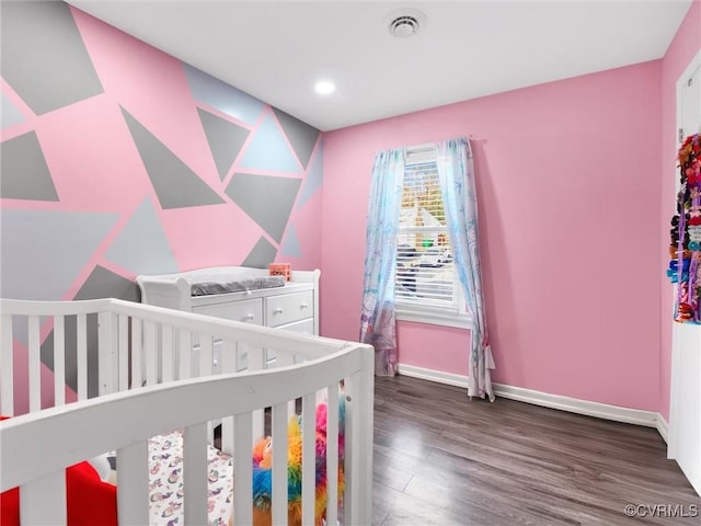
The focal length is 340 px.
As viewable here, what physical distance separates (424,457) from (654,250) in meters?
1.86

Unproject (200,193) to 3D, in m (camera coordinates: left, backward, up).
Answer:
(0.99, -2.28, 0.46)

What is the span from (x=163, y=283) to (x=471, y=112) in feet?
8.11

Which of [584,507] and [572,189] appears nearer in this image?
[584,507]

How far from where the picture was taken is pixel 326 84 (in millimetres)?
2432

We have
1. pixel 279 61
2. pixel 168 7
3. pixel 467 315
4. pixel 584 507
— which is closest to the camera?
pixel 584 507

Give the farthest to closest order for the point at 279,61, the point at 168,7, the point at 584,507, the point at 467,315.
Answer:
the point at 467,315, the point at 279,61, the point at 168,7, the point at 584,507

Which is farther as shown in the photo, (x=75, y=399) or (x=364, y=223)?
(x=364, y=223)

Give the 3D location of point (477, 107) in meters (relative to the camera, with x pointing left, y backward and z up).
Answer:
(-0.98, -2.64, 1.20)

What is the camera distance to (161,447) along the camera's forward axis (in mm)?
1201

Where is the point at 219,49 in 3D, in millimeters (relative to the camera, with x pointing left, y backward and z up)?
(777, -2031, 1265)

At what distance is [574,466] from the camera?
1698 millimetres

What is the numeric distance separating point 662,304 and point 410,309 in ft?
5.39

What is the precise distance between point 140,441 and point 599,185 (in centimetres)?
270

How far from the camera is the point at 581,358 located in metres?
2.30

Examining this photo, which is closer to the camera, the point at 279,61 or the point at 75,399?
the point at 75,399

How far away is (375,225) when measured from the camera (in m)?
2.99

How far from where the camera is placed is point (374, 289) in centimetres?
300

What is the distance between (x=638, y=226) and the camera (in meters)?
2.13

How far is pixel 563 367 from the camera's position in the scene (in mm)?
2355

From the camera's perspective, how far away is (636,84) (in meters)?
2.12

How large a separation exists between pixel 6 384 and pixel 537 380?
2913 millimetres

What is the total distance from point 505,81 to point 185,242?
7.96 ft
